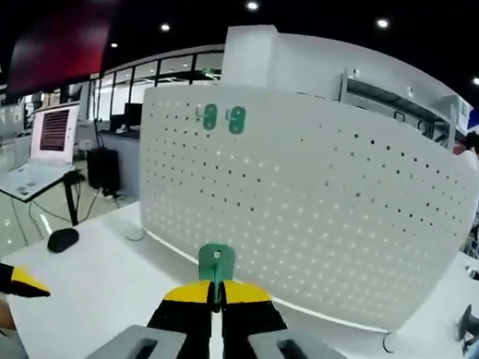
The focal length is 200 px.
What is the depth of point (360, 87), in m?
1.474
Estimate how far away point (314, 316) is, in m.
0.298
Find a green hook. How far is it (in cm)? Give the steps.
Pixel: (216, 262)
Opposite edges: (198, 273), (233, 273)
Span in the image = 233 - 198 = 35 px
Physical span: about 2.4 cm
Distance = focal length * physical span / span in the image = 200 * 2.4 / 35 = 13.7 cm
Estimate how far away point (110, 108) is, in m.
4.772
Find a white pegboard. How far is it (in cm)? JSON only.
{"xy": [316, 211], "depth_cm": 26.3}
